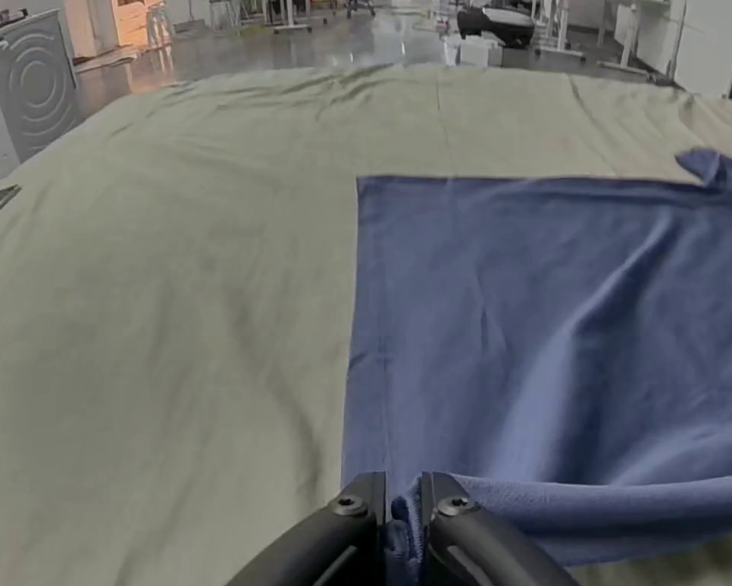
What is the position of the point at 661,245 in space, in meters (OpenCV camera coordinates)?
(0.293, -0.047, 0.360)

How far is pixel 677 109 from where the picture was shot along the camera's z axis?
0.73m

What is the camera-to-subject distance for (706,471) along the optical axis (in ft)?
0.63

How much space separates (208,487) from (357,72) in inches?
35.50

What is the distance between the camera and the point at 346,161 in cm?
52.3

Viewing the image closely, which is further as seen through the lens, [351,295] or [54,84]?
[54,84]

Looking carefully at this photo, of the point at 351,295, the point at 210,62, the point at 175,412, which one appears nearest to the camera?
the point at 175,412

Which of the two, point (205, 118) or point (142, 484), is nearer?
point (142, 484)

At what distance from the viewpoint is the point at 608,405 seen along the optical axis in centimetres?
24.2

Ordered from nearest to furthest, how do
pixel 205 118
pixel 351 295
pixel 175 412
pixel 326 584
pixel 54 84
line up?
pixel 326 584
pixel 175 412
pixel 351 295
pixel 205 118
pixel 54 84

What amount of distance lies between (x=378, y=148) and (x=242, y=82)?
56.1 cm

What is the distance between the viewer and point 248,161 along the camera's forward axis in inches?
21.59

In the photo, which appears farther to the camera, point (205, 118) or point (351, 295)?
point (205, 118)

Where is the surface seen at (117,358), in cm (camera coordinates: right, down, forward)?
(-19.3, 5.0, 29.9)

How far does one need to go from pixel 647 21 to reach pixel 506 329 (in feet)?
14.62

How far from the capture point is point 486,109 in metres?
0.67

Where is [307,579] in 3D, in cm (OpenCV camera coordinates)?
(-1.1, 5.1, 6.6)

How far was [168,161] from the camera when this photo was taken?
0.58m

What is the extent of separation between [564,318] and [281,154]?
42.0 centimetres

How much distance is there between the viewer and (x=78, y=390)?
0.907 ft

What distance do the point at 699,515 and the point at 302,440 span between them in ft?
0.68

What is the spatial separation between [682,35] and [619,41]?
161.2cm

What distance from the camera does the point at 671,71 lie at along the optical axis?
2.67m
